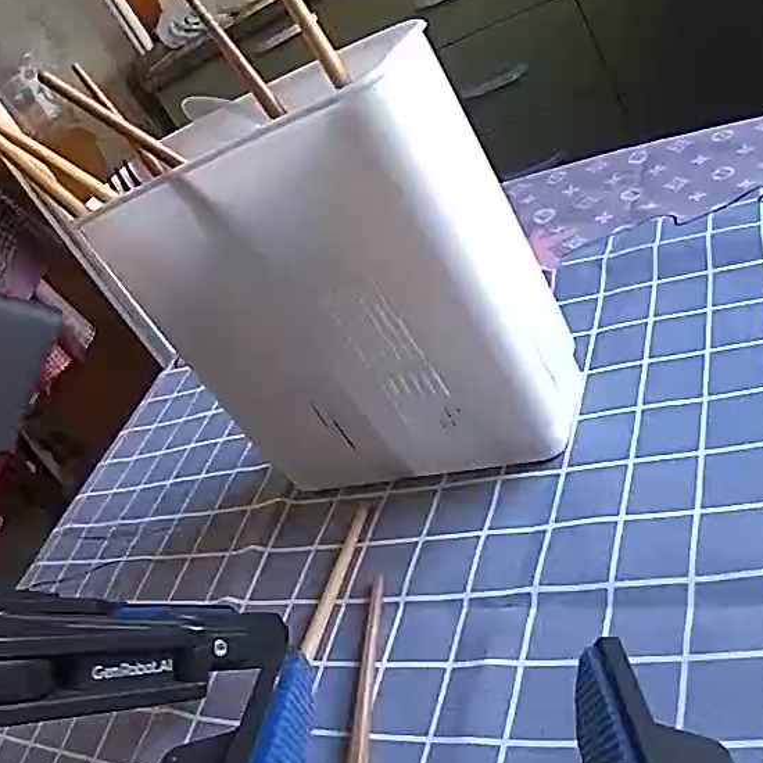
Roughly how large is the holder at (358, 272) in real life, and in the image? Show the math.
Actual size ≈ 16.7 cm
Edge pixels: (229, 101), (414, 479)
Size in the image = √((414 − 229)² + (479 − 101)²) = 421 px
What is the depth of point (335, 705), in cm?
28.4
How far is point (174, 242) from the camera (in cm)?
28.1
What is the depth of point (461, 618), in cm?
28.6
